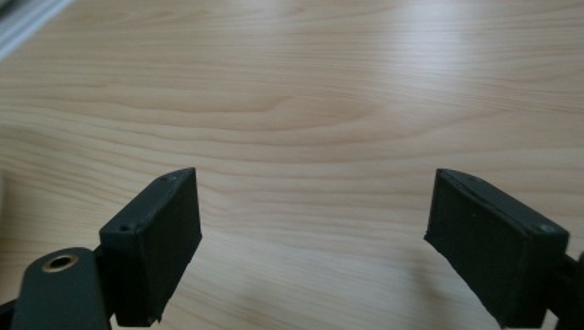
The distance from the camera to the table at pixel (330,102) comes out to 17.1 centimetres.
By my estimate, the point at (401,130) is 15.2 centimetres from the camera.
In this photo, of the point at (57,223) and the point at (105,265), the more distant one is the point at (57,223).
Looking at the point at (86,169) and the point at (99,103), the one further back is the point at (99,103).
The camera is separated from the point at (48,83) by 23.4 centimetres.
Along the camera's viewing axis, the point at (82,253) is 6.3 centimetres out.
